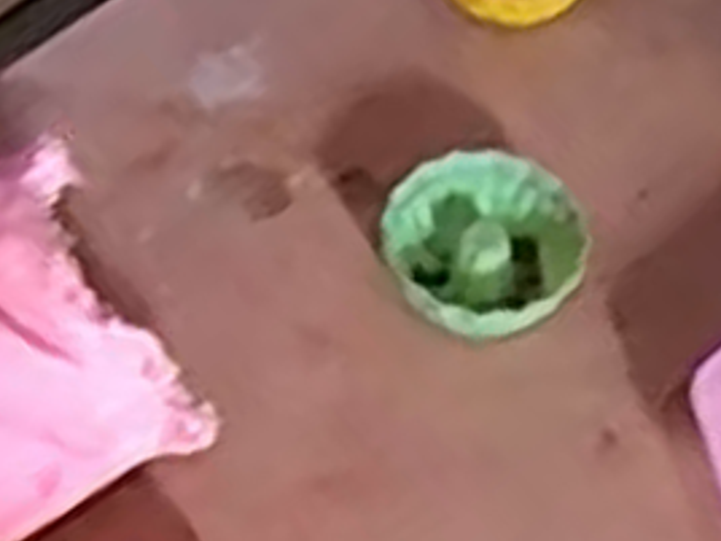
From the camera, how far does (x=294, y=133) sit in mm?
676

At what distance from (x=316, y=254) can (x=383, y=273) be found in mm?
24

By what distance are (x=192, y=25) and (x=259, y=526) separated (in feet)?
0.653

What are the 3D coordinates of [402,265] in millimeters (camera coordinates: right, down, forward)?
(13, -2, 622)

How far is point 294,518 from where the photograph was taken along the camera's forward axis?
0.592 m

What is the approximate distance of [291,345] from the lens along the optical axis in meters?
0.621

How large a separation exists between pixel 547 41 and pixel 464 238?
0.104 meters

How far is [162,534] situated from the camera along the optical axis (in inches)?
22.85

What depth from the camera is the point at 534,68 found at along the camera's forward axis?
0.695 metres

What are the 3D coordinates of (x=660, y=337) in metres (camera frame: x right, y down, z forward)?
(0.092, 0.021, 0.621)

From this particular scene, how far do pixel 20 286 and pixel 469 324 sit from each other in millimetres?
142

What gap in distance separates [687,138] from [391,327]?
5.05 inches

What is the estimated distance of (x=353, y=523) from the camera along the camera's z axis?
0.592m

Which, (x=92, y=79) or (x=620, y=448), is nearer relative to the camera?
(x=620, y=448)

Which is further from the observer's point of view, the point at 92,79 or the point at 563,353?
the point at 92,79

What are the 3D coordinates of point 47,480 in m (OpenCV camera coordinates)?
(-0.083, 0.056, 0.537)

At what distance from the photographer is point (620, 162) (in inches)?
26.29

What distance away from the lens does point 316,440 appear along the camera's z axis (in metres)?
0.605

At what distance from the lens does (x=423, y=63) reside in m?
0.696

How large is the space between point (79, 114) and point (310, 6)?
0.093 m
